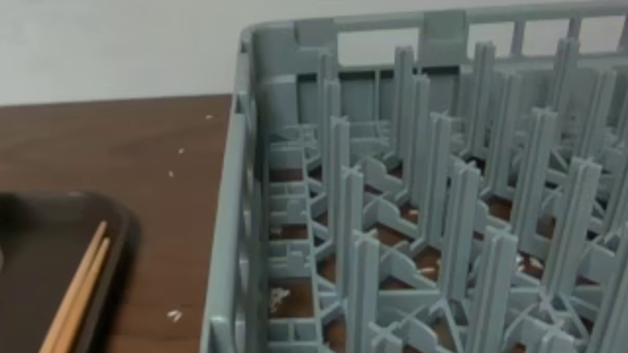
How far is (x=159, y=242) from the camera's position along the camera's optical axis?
1.324 feet

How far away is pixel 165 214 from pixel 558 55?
28.1cm

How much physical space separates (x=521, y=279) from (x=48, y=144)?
0.389 m

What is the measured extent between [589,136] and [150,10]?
0.367m

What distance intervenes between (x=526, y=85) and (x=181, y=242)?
0.844 ft

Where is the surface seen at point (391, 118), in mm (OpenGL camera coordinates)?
(54, 42, -477)

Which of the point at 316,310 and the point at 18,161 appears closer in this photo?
the point at 316,310

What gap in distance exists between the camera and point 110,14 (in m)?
0.561

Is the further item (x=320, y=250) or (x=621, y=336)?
(x=320, y=250)

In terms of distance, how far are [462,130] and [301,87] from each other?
122 mm

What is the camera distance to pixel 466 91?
1.575 feet

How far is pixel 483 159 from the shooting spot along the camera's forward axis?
0.478m

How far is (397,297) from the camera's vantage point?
33.3cm

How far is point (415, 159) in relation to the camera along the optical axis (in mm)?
447

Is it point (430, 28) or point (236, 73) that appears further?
point (430, 28)

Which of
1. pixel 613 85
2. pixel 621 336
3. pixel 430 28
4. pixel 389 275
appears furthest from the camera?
pixel 430 28

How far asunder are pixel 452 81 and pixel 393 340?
12.03 inches

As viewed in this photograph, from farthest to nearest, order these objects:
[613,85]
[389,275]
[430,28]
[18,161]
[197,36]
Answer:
1. [197,36]
2. [18,161]
3. [430,28]
4. [613,85]
5. [389,275]

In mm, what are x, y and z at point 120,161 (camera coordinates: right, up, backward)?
(-156, 12, -496)

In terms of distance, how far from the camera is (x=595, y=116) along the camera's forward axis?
0.433 metres

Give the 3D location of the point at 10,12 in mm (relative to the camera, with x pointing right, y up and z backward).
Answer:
(-279, 152, -554)

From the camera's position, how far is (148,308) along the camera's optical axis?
35.0 centimetres

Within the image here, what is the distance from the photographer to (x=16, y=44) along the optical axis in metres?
0.568
